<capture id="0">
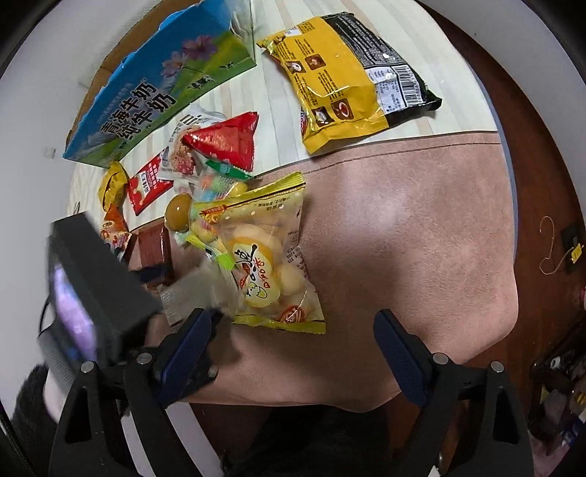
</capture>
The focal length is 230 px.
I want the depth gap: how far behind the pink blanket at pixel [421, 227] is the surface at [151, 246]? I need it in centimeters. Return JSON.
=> {"result_cm": 8.3}
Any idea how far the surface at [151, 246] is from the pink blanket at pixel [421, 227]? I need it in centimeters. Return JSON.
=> {"result_cm": 30.6}
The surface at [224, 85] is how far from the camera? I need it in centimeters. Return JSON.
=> {"result_cm": 22.6}
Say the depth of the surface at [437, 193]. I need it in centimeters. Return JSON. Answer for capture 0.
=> {"result_cm": 16.5}
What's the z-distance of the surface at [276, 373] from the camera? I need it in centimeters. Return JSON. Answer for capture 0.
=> {"result_cm": 21.1}
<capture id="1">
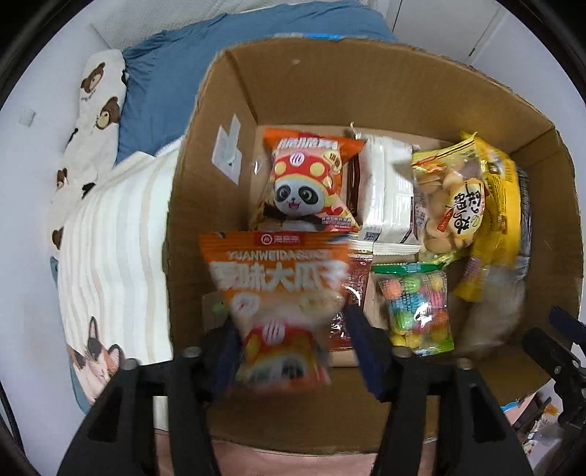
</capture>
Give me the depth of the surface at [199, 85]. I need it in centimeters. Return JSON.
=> {"result_cm": 60.4}
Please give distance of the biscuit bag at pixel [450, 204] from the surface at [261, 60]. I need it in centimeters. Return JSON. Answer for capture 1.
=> {"result_cm": 18.5}
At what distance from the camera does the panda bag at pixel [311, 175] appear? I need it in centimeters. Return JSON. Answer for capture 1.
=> {"result_cm": 15.4}
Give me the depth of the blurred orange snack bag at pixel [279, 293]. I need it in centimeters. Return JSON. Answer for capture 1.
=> {"result_cm": 8.7}
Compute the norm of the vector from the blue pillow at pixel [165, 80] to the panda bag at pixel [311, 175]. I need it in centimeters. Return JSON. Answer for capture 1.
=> {"result_cm": 95.9}
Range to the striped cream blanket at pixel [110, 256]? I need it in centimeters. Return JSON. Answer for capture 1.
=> {"result_cm": 19.8}
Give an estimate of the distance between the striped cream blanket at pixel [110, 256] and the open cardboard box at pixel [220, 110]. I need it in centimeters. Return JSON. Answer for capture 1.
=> {"result_cm": 20.7}
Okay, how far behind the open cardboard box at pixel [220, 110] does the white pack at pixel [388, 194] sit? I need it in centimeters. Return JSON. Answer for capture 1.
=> {"result_cm": 3.7}
